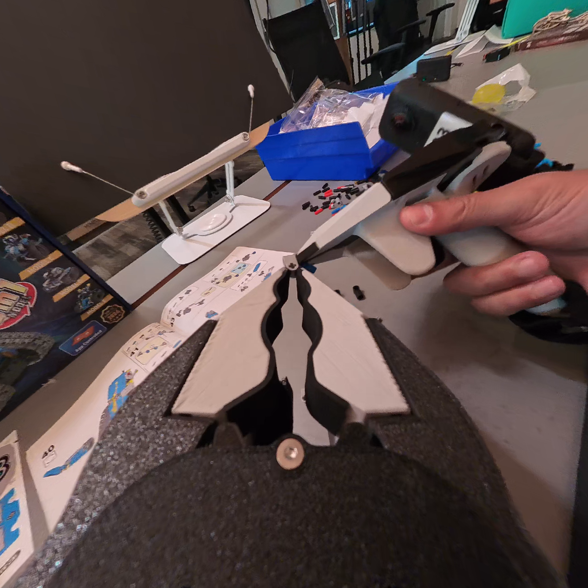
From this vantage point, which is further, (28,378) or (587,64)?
(587,64)

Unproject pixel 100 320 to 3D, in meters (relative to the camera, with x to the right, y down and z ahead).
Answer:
(-0.290, 0.039, 0.370)

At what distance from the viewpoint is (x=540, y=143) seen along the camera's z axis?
0.376 metres

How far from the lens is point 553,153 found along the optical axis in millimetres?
348

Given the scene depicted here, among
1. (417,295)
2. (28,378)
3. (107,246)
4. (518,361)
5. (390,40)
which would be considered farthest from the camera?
(107,246)

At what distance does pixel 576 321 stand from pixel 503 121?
5.64 inches

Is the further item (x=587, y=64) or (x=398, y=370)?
(x=587, y=64)

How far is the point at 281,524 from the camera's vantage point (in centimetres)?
4.2

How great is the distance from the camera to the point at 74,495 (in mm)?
49

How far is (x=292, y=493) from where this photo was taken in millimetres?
46

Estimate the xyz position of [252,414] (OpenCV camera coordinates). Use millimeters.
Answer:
(-12, 34, 70)

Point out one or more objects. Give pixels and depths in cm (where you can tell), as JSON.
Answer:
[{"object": "dark kit box", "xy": [47, 302], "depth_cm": 31.5}, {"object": "blue bin", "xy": [318, 149], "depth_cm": 47.4}, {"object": "small grey connector", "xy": [291, 262], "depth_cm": 15.2}, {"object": "grey table", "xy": [445, 366], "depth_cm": 20.1}, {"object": "white stand", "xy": [206, 222], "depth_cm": 53.5}, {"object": "blue pin", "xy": [309, 268]}]

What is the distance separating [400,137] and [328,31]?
180.0 cm

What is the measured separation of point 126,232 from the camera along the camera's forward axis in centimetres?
296.3

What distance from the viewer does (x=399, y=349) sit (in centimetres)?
8.2

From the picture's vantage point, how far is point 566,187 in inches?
4.80

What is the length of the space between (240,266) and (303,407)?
9.70 inches

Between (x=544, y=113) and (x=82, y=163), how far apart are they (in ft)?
2.451
